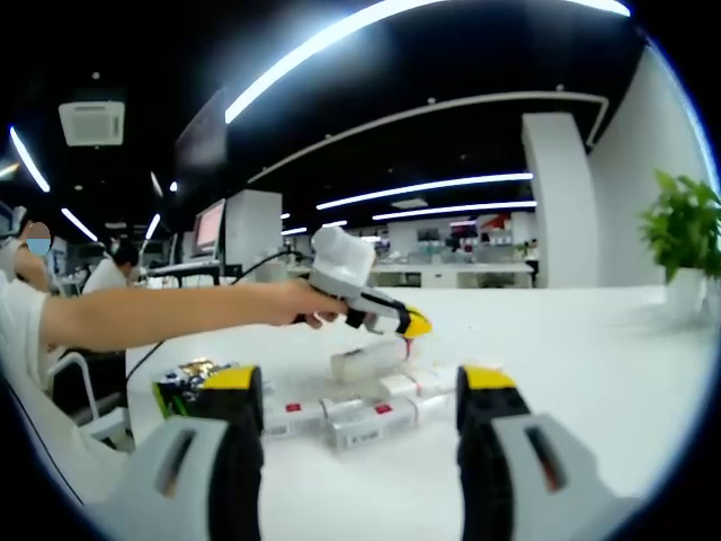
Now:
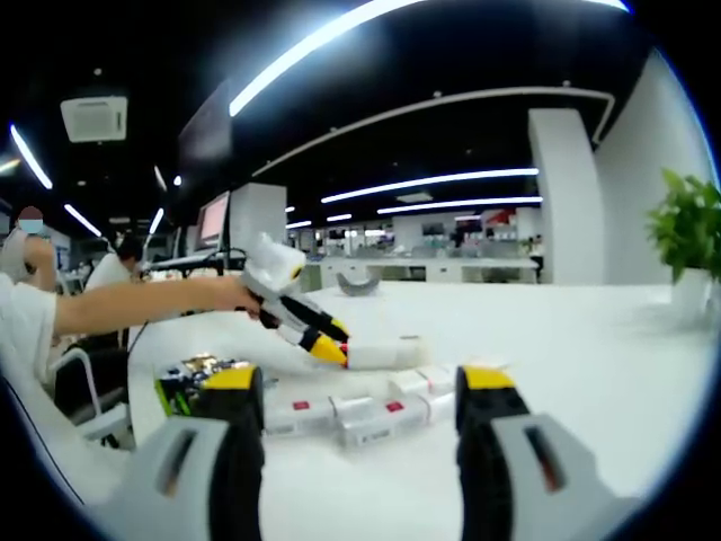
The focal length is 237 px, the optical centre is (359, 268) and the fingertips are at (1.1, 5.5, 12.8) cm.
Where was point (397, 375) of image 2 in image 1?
[386, 378]
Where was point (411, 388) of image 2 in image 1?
[400, 391]
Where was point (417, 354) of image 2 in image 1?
[409, 357]
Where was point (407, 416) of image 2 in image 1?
[395, 418]
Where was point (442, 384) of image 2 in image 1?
[430, 388]
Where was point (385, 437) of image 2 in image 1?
[374, 439]
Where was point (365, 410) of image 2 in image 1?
[355, 412]
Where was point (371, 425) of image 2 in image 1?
[360, 427]
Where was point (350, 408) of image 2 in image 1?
[341, 410]
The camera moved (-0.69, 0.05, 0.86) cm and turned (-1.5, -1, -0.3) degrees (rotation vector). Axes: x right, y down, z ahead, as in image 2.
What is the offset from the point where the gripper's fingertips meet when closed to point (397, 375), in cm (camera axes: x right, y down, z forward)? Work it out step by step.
Match in image 1: (386, 378)
Lens distortion: small
With the camera's turn undone = (386, 378) rotated by (1.5, 1, 0.3) degrees = (389, 371)
Shift in x = 389 - 397 = -8 px, too small to triangulate
Depth by eye ≈ 25.1 cm
Right of the camera ≈ 4.4 cm
Down from the camera ≈ 12.5 cm
Offset = (right, down, depth) - fingertips = (4.4, 12.5, 25.1) - (1.1, 5.5, 12.8) = (3.3, 7.0, 12.3) cm
Is that point where the fingertips would close? no
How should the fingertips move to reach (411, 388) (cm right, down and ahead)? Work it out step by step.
Match in image 1: (400, 391)
Lens distortion: too large to triangulate
Depth by eye ≈ 22.4 cm
Right of the camera ≈ 5.6 cm
Down from the camera ≈ 12.8 cm
Offset = (right, down, depth) - fingertips = (5.6, 12.8, 22.4) - (1.1, 5.5, 12.8) = (4.5, 7.3, 9.6) cm
Is that point where the fingertips would close? no
